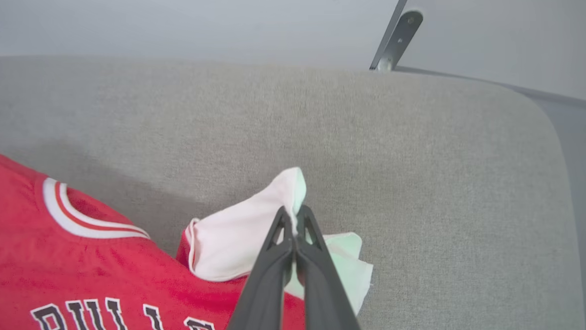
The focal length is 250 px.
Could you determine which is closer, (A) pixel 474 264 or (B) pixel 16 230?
(B) pixel 16 230

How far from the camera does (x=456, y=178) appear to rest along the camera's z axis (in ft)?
0.932

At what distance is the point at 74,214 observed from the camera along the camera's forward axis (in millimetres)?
202

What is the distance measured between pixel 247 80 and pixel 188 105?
8.1 centimetres

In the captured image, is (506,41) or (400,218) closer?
(400,218)

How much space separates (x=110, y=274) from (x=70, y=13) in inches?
22.38

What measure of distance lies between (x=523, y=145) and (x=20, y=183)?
0.538 m

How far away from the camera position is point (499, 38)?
1.703 feet

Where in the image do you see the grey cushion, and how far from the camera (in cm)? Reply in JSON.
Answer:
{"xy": [422, 154], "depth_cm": 29.1}

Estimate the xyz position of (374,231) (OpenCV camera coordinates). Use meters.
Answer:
(0.086, 0.070, 0.262)

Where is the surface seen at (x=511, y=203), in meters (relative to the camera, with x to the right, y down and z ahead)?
(0.252, 0.044, 0.279)

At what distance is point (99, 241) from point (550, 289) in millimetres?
449

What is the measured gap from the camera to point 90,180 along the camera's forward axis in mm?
270

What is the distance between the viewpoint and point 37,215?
19.8cm

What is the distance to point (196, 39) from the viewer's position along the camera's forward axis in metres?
0.532

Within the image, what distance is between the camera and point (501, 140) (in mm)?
304

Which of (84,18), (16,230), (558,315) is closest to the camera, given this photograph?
(16,230)

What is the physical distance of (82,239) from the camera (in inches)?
7.89
